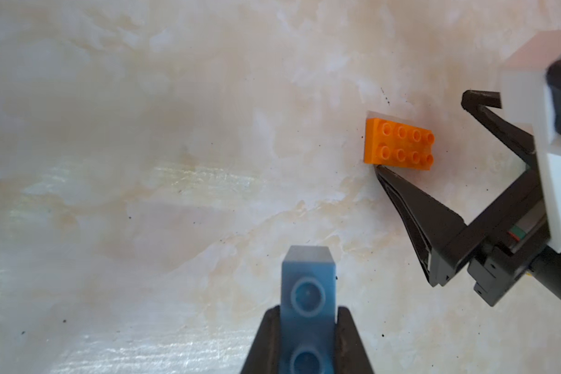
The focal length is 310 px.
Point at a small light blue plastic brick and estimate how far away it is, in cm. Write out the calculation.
Location: (306, 373)
Edge pixels: (280, 317), (335, 319)
Size in the image = sqrt((335 - 280)^2 + (319 - 317)^2) = 55 px
Real size: about 1.4 cm
Depth = focal length * real size / size in the image = 310 * 1.4 / 55 = 7.9 cm
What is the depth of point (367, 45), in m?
0.237
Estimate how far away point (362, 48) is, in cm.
23.5
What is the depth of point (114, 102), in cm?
15.3
